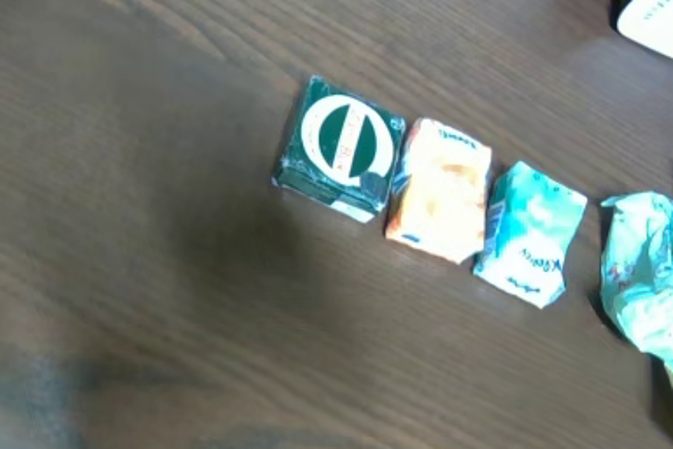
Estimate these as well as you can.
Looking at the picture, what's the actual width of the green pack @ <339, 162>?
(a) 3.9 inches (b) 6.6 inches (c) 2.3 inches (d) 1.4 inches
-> c
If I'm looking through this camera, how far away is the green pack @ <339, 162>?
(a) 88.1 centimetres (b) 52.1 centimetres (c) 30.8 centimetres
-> c
